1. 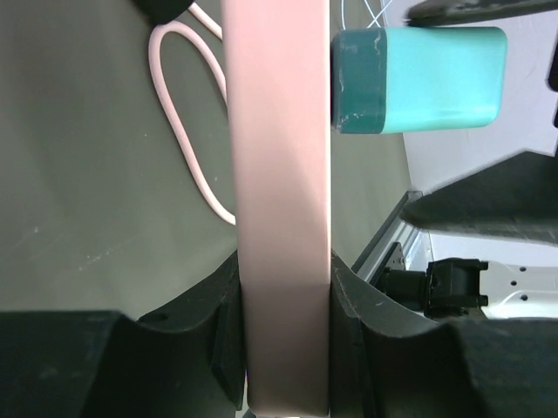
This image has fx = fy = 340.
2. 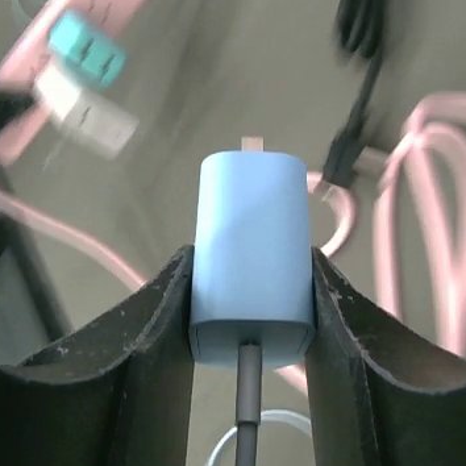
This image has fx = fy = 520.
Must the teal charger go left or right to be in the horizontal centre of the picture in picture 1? left
